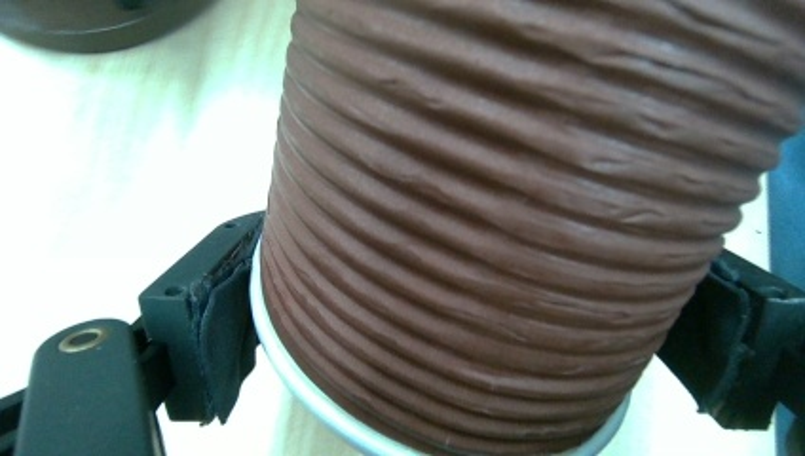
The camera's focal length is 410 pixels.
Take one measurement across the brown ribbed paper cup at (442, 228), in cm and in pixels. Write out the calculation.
True span ≈ 6.6 cm
Endpoints: (266, 228), (731, 228)
Apparent span = 731 − 266 = 465 px
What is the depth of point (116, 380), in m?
0.06
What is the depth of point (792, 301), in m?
0.06
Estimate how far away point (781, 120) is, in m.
0.05
